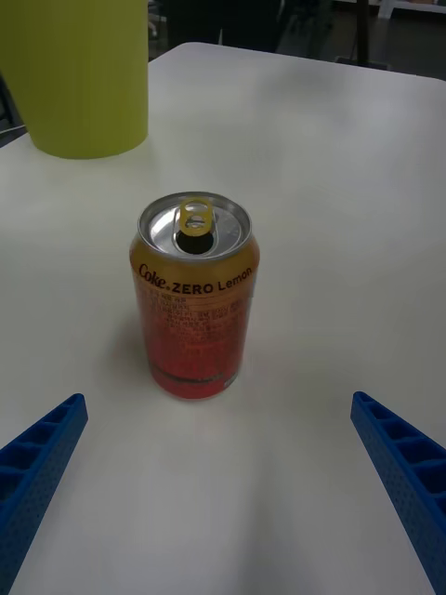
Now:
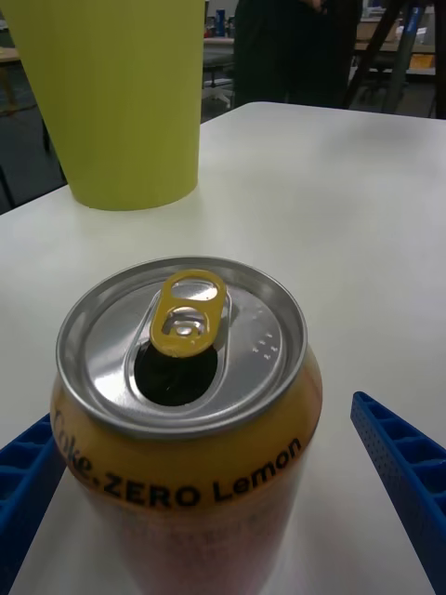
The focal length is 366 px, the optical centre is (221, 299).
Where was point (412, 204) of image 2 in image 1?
[326, 147]
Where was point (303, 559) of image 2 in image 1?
[253, 368]
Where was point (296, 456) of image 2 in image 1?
[250, 274]
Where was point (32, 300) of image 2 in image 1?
[31, 238]
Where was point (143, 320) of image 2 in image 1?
[173, 223]
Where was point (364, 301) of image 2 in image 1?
[288, 224]
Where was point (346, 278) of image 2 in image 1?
[275, 208]
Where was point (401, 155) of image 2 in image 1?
[321, 102]
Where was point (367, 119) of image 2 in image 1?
[293, 64]
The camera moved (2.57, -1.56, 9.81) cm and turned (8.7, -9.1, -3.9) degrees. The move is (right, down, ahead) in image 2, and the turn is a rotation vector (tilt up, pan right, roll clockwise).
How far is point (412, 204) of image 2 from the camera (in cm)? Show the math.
In image 1: (326, 147)
Lens distortion: small
Without the rotation = (326, 147) rotated by (-8.7, 9.1, 3.9) degrees = (394, 211)
Shift in x = 394 - 412 = -18 px
Pixels from centre = 394 - 221 = 173 px
Depth = (focal length · move right - pixels from centre · move ahead) / shift = (366 · 2.57 - 173 · 9.81) / (-18) = (940.62 - 1697.13) / (-18) = -756.51 / (-18) = 42.0 cm
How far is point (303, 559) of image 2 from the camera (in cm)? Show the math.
In image 1: (253, 368)
Lens distortion: small
Without the rotation = (253, 368) rotated by (-8.7, 9.1, 3.9) degrees = (309, 435)
Shift in y = 435 - 559 = -124 px
Pixels from centre = 435 - 299 = 136 px
Depth = (focal length · move down - pixels from centre · move ahead) / shift = (366 · (-1.56) - 136 · 9.81) / (-124) = (-570.96 - 1334.16) / (-124) = -1905.12 / (-124) = 15.4 cm
